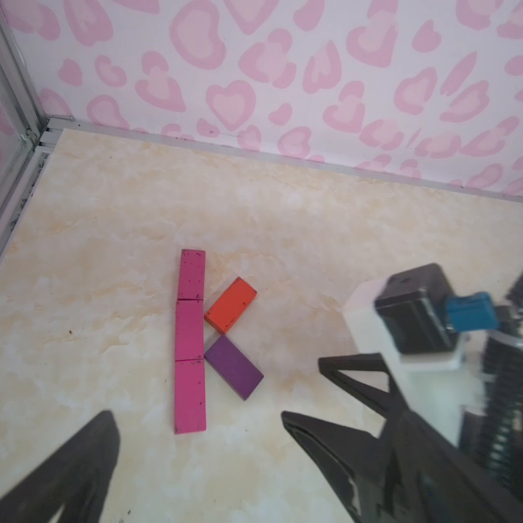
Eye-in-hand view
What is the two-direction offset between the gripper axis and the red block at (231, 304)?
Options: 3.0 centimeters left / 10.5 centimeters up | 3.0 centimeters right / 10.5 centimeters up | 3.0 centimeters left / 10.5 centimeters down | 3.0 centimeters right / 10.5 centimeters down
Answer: 3.0 centimeters left / 10.5 centimeters down
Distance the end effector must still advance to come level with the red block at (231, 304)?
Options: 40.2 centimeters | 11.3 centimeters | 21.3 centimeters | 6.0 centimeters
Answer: 21.3 centimeters
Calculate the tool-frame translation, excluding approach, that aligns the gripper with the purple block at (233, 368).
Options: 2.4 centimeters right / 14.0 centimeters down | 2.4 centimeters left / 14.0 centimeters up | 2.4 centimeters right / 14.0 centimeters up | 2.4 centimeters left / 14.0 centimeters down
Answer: 2.4 centimeters left / 14.0 centimeters down
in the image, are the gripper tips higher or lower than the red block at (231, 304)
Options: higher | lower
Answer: lower
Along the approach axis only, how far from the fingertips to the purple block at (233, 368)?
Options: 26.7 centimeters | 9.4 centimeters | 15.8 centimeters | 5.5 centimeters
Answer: 15.8 centimeters
